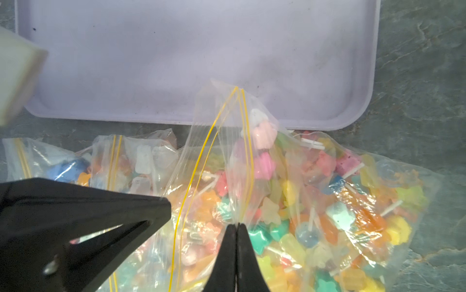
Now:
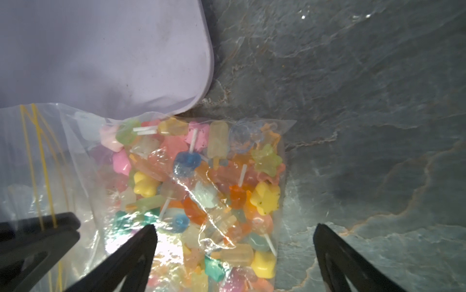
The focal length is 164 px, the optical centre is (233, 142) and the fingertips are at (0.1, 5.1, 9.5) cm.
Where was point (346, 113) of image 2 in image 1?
[444, 171]
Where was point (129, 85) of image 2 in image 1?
[261, 88]
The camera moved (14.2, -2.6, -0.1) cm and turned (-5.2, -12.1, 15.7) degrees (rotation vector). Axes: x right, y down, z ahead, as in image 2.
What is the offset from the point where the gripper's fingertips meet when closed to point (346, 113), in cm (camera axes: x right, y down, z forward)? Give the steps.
Match in image 1: (444, 171)
Lens distortion: small
Without the rotation = (444, 171) rotated by (5.2, 12.1, -15.7) degrees = (572, 76)
Disparity in x = 572 - 346 = 226 px
Pixels from centre = 572 - 233 = 339 px
Depth = (focal length * move right - pixels from centre * move ahead) / disparity = (164 * 14.2 - 339 * (-0.1)) / 226 = (2328.8 - (-33.9)) / 226 = 2362.7 / 226 = 10.5 cm
Right of the camera = (x - centre x) * depth / focal length = (346 - 233) * 10.5 / 164 = 7.2 cm
Down from the camera = (y - centre y) * depth / focal length = (113 - 142) * 10.5 / 164 = -1.9 cm
From the fingertips = (right, down, depth) - fingertips = (7.2, -1.9, 10.5) - (0.1, 5.1, 9.5) = (7.1, -7.0, 1.0) cm
Would closing now pinch that exact spot? no
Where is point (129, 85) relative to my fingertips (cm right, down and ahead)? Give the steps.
Match in image 1: (261, 88)
Lens distortion: small
Without the rotation = (261, 88) rotated by (5.2, 12.1, -15.7) degrees = (280, 57)
Disparity in x = 280 - 129 = 151 px
Pixels from centre = 280 - 233 = 47 px
Depth = (focal length * move right - pixels from centre * move ahead) / disparity = (164 * 14.2 - 47 * (-0.1)) / 151 = (2328.8 - (-4.7)) / 151 = 2333.5 / 151 = 15.5 cm
Right of the camera ~ -9.9 cm
Down from the camera ~ -5.0 cm
From the fingertips = (right, down, depth) - fingertips = (-9.9, -5.0, 15.5) - (0.1, 5.1, 9.5) = (-10.0, -10.1, 6.0) cm
Would closing now pinch that exact spot? no
